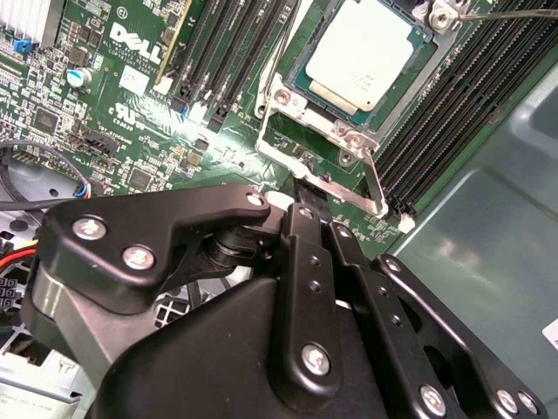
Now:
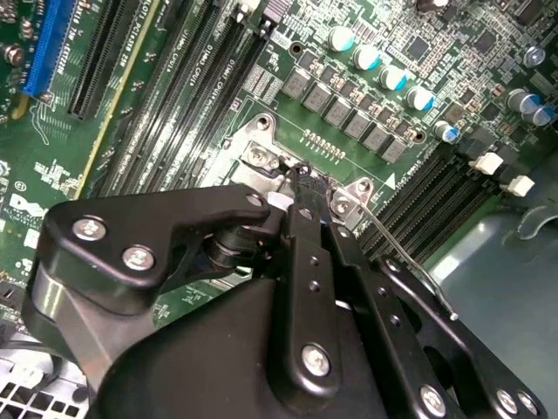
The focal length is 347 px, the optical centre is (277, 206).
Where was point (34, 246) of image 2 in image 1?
[128, 87]
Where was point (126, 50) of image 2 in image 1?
out of view
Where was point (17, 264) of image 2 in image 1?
[110, 111]
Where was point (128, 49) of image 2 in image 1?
out of view
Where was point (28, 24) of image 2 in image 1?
out of view
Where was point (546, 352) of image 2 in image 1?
out of view
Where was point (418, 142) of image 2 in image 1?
out of view
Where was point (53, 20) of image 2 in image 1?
out of view
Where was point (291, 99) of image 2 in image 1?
out of view
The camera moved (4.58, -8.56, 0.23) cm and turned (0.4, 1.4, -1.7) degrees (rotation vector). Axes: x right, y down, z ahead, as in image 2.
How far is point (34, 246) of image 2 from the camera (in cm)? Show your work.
In image 1: (128, 87)
Lens distortion: small
Without the rotation = (128, 87) rotated by (-0.4, -1.4, 1.7) degrees = (122, 84)
Parallax in y = 84 − 246 = -162 px
Pixels from centre = 84 − 206 = -122 px
Depth = (focal length × move down − pixels from centre × move ahead) / parallax = (347 × (-8.56) − (-122) × 0.23) / (-162) = (-2970.32 − (-28.06)) / (-162) = -2942.26 / (-162) = 18.2 cm
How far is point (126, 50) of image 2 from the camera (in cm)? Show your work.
In image 1: out of view, so can't triangulate
Depth by eye ≈ 13.5 cm
